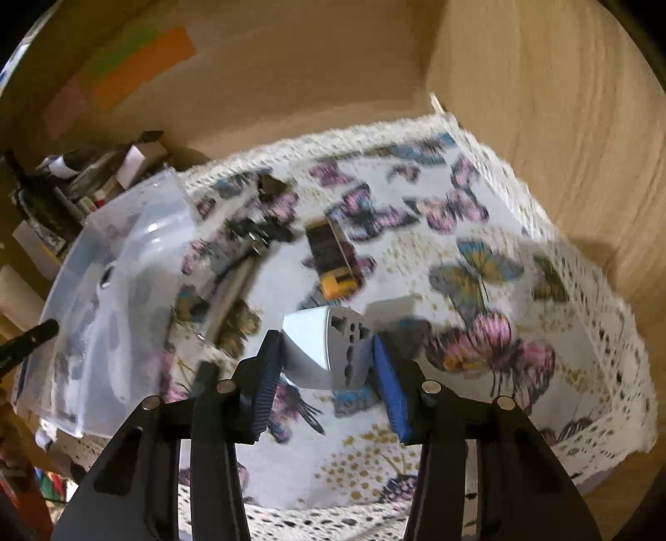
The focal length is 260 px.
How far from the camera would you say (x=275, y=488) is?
10.4 cm

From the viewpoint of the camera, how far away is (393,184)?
239 mm

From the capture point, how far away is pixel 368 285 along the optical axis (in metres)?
0.176

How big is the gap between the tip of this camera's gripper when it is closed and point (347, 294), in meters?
0.053

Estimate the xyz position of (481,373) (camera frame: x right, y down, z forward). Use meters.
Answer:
(0.087, 0.055, 0.118)

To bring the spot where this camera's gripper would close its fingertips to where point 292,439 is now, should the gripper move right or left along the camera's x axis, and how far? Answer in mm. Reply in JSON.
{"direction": "left", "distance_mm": 20}

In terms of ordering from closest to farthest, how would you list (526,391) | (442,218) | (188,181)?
1. (526,391)
2. (442,218)
3. (188,181)

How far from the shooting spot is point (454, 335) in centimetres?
13.7

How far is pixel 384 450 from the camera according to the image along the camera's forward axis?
11.0 cm

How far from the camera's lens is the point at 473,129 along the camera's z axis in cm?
20.6

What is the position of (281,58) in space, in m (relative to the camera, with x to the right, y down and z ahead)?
(-0.063, -0.307, 0.261)

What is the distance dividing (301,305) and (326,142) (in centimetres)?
22.7

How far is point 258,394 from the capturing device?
0.076 meters

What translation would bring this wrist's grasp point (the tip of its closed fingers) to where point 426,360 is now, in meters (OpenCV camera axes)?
(0.055, 0.011, 0.002)

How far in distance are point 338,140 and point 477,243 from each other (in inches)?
8.59

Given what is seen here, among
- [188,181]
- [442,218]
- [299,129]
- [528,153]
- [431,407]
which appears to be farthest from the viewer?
[299,129]

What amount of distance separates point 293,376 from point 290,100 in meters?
0.373

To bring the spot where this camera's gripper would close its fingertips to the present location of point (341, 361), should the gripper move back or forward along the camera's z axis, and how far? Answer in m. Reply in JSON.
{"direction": "back", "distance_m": 0.023}

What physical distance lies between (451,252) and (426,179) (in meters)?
0.102

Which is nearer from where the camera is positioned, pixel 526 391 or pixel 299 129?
pixel 526 391

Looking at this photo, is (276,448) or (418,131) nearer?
(276,448)

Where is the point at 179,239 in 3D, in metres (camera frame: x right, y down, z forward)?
(-0.170, -0.043, 0.262)

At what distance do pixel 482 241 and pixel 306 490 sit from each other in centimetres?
20.7

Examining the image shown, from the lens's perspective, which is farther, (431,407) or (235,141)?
(235,141)

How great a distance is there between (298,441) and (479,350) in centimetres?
11.6

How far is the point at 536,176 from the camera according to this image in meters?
0.137

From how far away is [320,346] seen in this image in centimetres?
10.3
